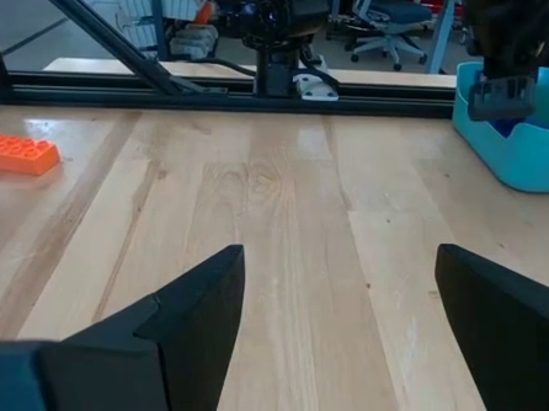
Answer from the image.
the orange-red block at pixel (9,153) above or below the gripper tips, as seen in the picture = above
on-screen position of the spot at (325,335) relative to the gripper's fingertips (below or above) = below
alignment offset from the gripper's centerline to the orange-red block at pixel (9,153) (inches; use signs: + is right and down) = [-11.4, 1.7]
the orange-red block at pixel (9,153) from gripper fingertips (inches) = 15.5
